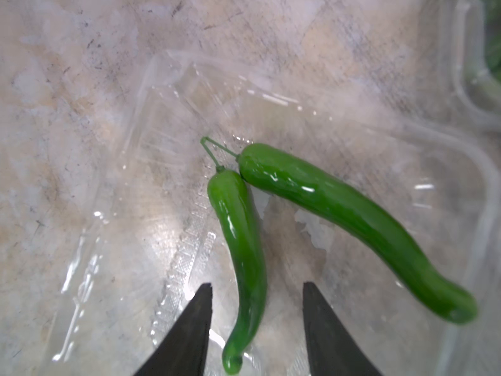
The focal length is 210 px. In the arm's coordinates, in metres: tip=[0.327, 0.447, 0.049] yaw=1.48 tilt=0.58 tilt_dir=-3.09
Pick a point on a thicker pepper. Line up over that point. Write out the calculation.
Thicker pepper: pixel (348, 205)
Going straight down, the gripper lands at: (258, 296)
Error right in the image ≈ 0.038 m
Error up in the image ≈ 0.039 m
Image right, in the arm's axes = (cos(yaw), sin(yaw)) = (cos(1.48), sin(1.48)) = (0.091, 0.996)
Image up, in the arm's axes = (-sin(yaw), cos(yaw)) = (-0.996, 0.091)
Move = error right · image right + error up · image up = 0.038 · (0.091, 0.996) + 0.039 · (-0.996, 0.091) = (-0.035, 0.041) m
Goal = tip + move = (0.327, 0.447) + (-0.035, 0.041) = (0.292, 0.488) m
Distance to move = √((-0.035)² + 0.041²) = 0.054 m
Lined up to begin with (within 0.02 m)? 0.054 ≥ 0.02, so no
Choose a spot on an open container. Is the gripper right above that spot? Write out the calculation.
Open container: pixel (170, 104)
Going straight down, the gripper lands at: (258, 296)
Error right in the image ≈ -0.059 m
Error up in the image ≈ 0.099 m
Image right, in the arm's axes = (cos(yaw), sin(yaw)) = (cos(1.48), sin(1.48)) = (0.091, 0.996)
Image up, in the arm's axes = (-sin(yaw), cos(yaw)) = (-0.996, 0.091)
Move = error right · image right + error up · image up = -0.059 · (0.091, 0.996) + 0.099 · (-0.996, 0.091) = (-0.104, -0.050) m
Goal = tip + move = (0.327, 0.447) + (-0.104, -0.050) = (0.223, 0.397) m
Distance to move = √((-0.104)² + (-0.050)²) = 0.115 m
Lined up (within 0.02 m)? 0.115 ≥ 0.02, so no
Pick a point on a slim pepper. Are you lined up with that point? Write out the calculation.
Slim pepper: pixel (243, 232)
Going straight down, the gripper lands at: (258, 296)
Error right in the image ≈ -0.006 m
Error up in the image ≈ 0.028 m
Image right, in the arm's axes = (cos(yaw), sin(yaw)) = (cos(1.48), sin(1.48)) = (0.091, 0.996)
Image up, in the arm's axes = (-sin(yaw), cos(yaw)) = (-0.996, 0.091)
Move = error right · image right + error up · image up = -0.006 · (0.091, 0.996) + 0.028 · (-0.996, 0.091) = (-0.028, -0.003) m
Goal = tip + move = (0.327, 0.447) + (-0.028, -0.003) = (0.299, 0.444) m
Distance to move = √((-0.028)² + (-0.003)²) = 0.028 m
Lined up (within 0.02 m)? 0.028 ≥ 0.02, so no
